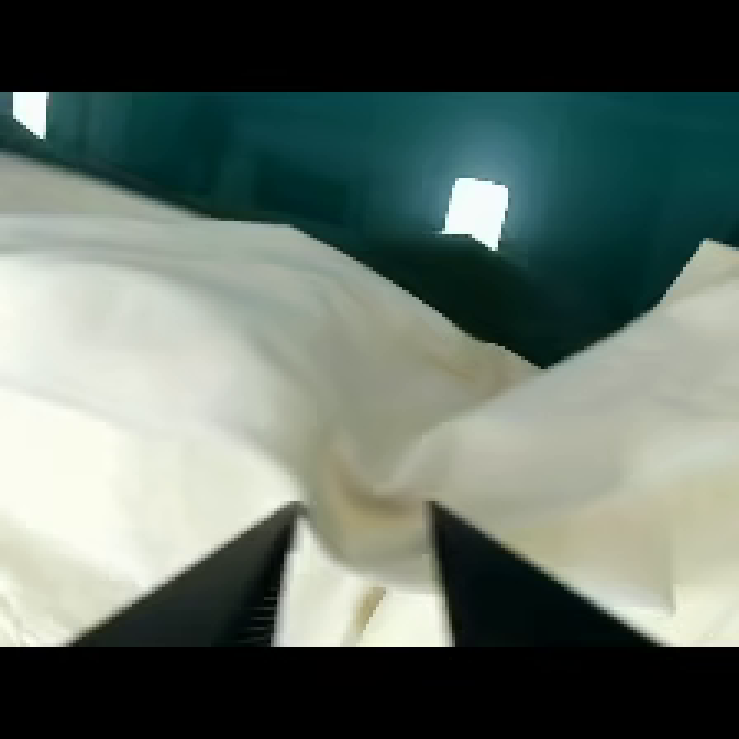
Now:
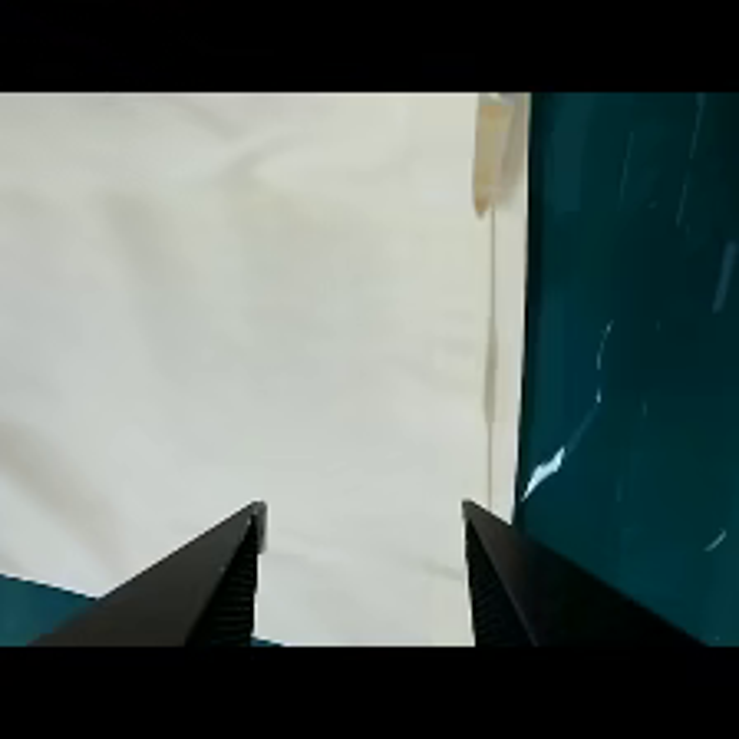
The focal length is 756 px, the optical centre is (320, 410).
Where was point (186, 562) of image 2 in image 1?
on the gripper
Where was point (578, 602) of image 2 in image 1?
on the gripper
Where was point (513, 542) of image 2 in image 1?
on the gripper
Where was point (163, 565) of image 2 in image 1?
on the gripper
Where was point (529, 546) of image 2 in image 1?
on the gripper
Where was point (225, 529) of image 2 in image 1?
on the gripper
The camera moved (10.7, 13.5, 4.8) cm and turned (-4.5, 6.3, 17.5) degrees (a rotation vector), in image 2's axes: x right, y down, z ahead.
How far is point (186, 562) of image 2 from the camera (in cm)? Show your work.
Same point in image 1: it moves with the camera, so can't triangulate
Estimated depth ≈ 13.4 cm
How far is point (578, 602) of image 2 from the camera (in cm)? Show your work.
Same point in image 1: it moves with the camera, so can't triangulate
Estimated depth ≈ 11.4 cm
